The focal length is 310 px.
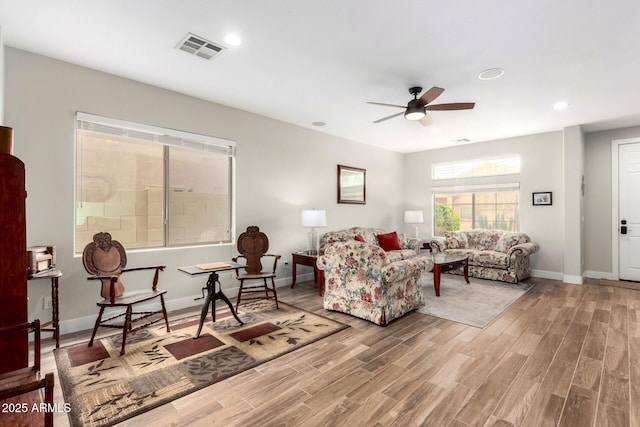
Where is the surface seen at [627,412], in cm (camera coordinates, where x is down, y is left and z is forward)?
(126, -195, 195)

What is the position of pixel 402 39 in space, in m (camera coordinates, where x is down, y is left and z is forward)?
(-1.54, -0.73, 2.72)

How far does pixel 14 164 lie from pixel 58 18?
1556mm

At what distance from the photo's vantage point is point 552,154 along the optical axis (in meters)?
5.78

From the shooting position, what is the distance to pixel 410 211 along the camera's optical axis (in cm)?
719

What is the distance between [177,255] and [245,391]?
2.34 metres

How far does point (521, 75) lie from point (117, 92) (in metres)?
4.56

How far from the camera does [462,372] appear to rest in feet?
7.95

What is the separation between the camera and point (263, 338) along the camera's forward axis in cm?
307

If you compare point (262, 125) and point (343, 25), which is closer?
point (343, 25)

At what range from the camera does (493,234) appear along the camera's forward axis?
20.2 feet

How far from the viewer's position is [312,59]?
311 cm

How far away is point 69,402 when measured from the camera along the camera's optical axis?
6.70 feet

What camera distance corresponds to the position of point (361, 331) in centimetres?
321

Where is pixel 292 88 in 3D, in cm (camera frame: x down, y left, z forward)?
(-157, 34, 385)

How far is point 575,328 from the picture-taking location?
10.9 ft

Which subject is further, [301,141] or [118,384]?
[301,141]

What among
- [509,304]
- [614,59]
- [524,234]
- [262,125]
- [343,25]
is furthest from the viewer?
[524,234]

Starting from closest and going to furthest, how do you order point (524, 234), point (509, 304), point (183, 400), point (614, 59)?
point (183, 400)
point (614, 59)
point (509, 304)
point (524, 234)

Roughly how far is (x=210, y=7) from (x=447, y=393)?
3301mm

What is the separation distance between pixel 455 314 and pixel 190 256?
11.4 feet

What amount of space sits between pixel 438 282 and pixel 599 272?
371 centimetres

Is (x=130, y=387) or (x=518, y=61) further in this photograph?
(x=518, y=61)
